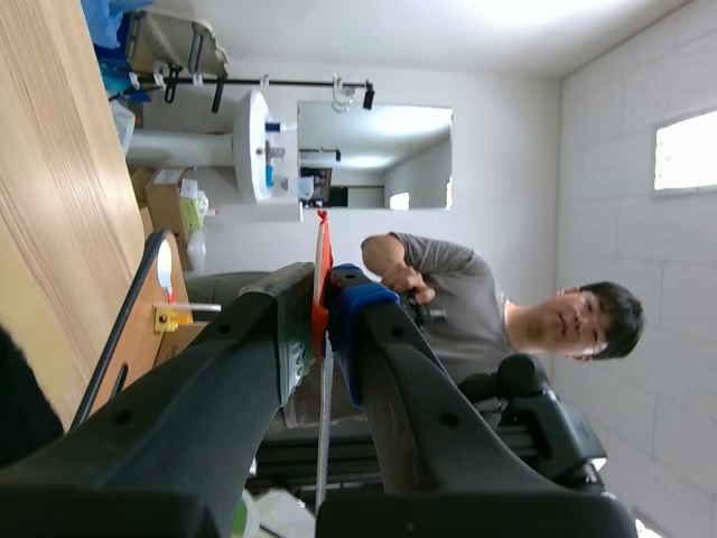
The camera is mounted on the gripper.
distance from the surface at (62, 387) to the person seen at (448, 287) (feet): 3.0
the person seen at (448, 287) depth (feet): 3.7
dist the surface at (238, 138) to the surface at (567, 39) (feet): 5.3
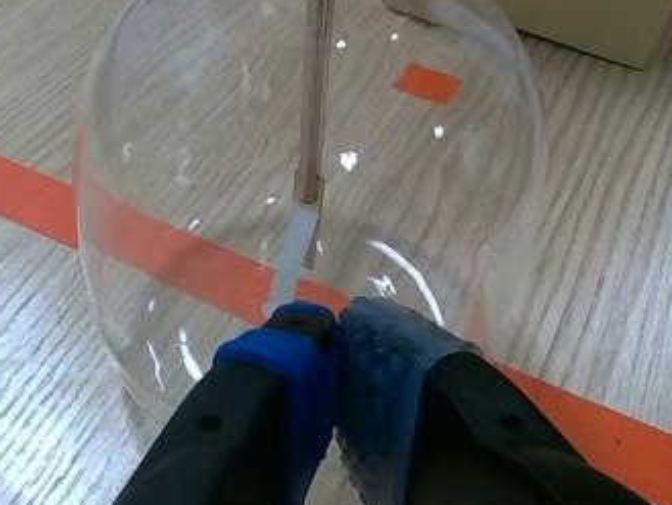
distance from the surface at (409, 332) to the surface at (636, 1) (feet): 0.7
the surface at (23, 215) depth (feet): 0.7
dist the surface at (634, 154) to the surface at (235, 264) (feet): 0.4
